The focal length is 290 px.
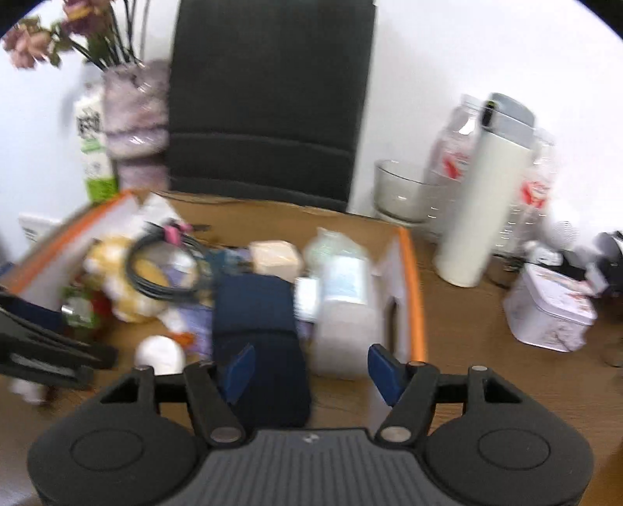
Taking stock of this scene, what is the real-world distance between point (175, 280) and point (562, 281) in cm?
43.1

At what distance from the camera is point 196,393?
2.82 inches

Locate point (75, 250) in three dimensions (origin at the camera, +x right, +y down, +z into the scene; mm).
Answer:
(-238, -30, 216)

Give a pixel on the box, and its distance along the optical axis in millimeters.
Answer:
(413, 280), 213 millimeters

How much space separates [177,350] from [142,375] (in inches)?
5.01

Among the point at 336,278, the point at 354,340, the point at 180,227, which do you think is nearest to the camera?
the point at 354,340

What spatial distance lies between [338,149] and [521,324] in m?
0.281

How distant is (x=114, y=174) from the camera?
1.286ft

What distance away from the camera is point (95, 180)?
385mm

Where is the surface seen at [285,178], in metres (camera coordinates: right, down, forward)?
(-0.033, -0.119, 0.326)

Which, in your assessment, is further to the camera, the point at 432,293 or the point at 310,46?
the point at 432,293

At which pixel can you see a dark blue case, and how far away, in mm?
(257, 319), 209 mm

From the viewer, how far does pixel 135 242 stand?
9.05 inches

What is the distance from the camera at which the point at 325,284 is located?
21.8cm

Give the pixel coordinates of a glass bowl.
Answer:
(405,191)

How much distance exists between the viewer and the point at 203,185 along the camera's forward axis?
13.85 inches

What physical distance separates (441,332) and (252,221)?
8.88 inches

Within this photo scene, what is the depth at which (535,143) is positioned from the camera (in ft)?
0.946

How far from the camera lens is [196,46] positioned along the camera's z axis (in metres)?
0.238

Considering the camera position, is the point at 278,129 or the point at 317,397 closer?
the point at 317,397
